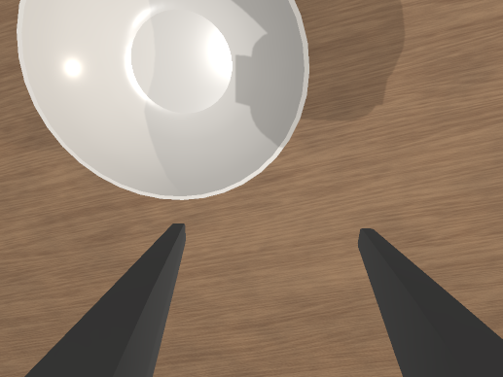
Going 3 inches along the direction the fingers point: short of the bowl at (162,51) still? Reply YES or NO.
YES.
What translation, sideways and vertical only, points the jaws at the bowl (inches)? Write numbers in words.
Three inches to the left, then two inches up.
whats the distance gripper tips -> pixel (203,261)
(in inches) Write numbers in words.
Nine inches.
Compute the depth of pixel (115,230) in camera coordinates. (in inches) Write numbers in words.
Twelve inches.
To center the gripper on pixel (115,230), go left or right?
Left.
